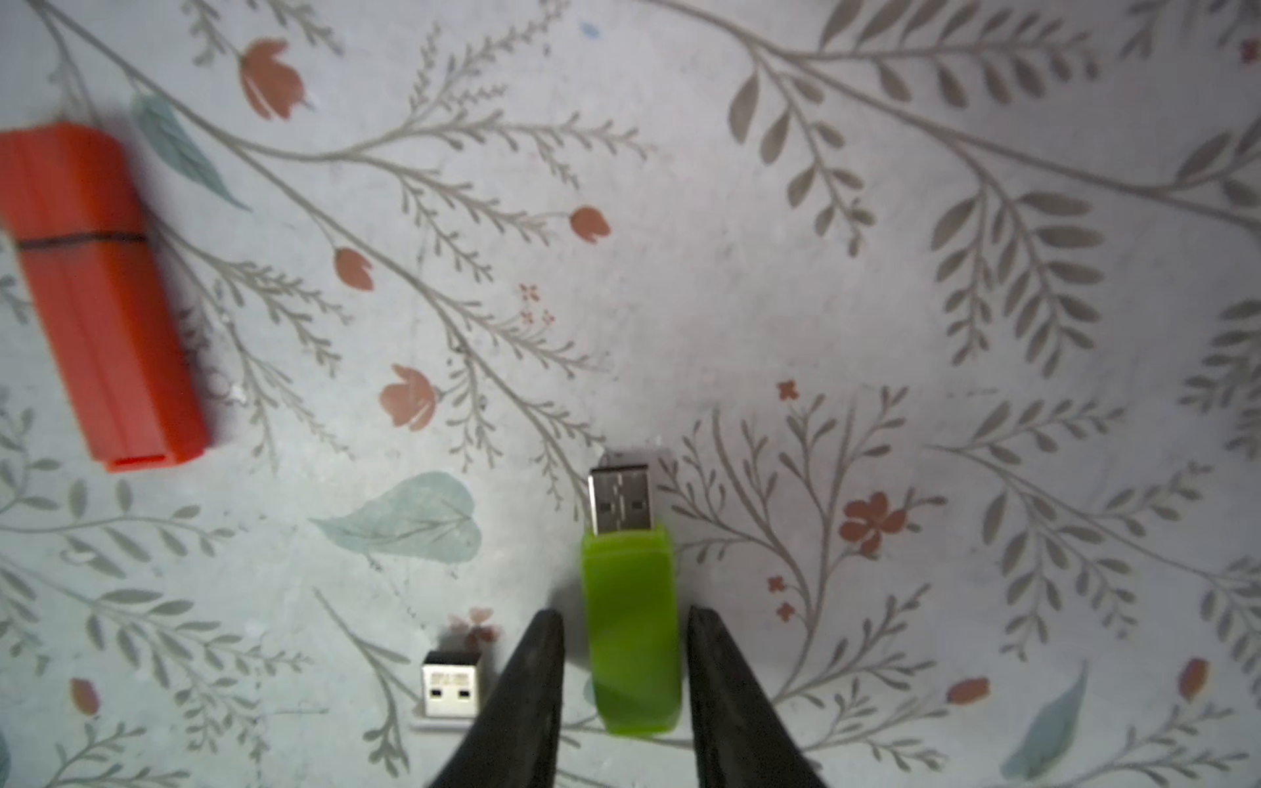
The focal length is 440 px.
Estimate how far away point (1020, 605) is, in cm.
9.7
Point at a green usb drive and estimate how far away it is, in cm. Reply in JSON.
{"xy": [632, 635], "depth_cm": 8.8}
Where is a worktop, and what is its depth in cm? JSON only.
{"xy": [786, 274], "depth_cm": 8.2}
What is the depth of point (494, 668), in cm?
9.9
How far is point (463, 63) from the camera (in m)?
0.075
